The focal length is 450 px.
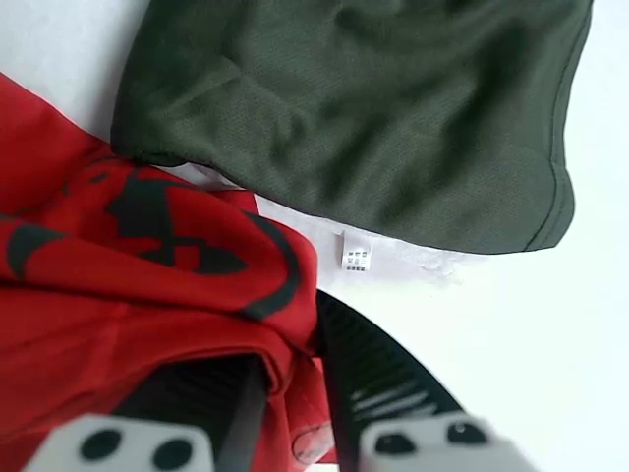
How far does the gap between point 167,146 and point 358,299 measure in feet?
0.358

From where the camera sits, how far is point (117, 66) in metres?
0.188

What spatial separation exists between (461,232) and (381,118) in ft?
0.178

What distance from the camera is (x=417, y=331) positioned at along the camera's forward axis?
213 mm

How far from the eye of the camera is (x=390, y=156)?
16.9 centimetres

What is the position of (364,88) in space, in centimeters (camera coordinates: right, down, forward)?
(2.1, -5.5, 17.4)

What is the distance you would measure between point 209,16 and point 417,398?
138mm

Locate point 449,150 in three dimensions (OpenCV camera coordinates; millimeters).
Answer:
(54, -30, 172)

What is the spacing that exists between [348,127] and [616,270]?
182 mm

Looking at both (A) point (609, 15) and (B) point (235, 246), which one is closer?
(B) point (235, 246)

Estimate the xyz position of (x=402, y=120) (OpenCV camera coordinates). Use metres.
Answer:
(0.036, -0.042, 0.172)

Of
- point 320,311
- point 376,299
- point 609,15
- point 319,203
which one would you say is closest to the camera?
point 320,311

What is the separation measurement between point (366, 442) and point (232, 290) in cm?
5.1

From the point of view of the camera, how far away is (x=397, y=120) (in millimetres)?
172

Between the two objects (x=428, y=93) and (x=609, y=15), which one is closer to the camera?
(x=428, y=93)

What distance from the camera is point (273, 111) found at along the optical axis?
0.160m

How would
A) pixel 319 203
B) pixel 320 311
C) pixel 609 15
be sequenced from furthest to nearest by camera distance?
1. pixel 609 15
2. pixel 319 203
3. pixel 320 311

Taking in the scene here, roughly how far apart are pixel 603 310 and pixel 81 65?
0.924 feet

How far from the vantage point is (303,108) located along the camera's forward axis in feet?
0.544

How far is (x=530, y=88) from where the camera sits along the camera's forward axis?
17.4cm

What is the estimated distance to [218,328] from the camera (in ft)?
0.352

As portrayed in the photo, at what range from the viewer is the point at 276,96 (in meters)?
0.161

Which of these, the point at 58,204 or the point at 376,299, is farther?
the point at 376,299
